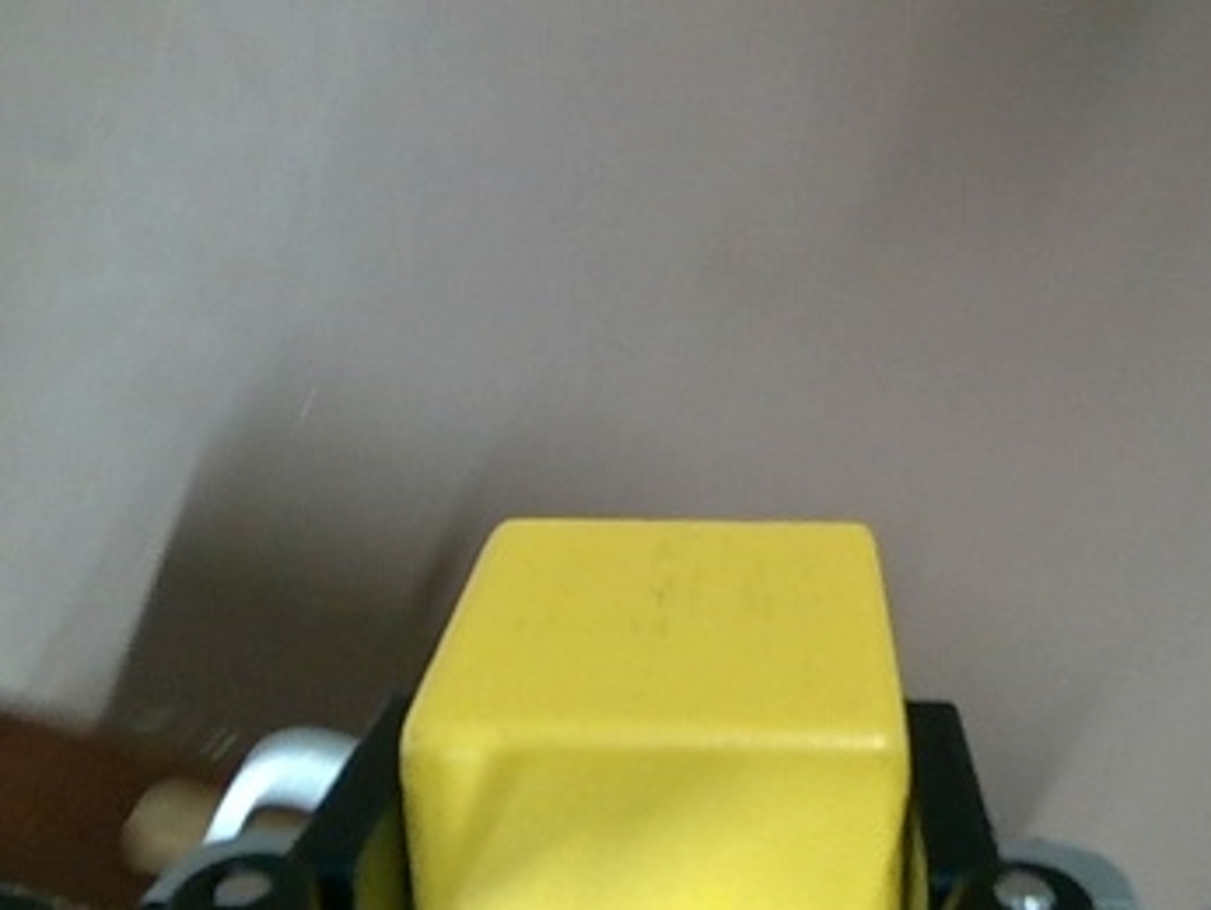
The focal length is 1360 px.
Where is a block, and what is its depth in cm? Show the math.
Position in the image: (656, 743)
Edge pixels: (411, 820), (901, 820)
Span in the image = 901 - 411 = 490 px
True span: about 4.8 cm
Distance = focal length * true span / span in the image = 1360 * 4.8 / 490 = 13.3 cm
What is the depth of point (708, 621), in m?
0.15
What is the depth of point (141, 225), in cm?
46.6
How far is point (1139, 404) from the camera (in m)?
0.52
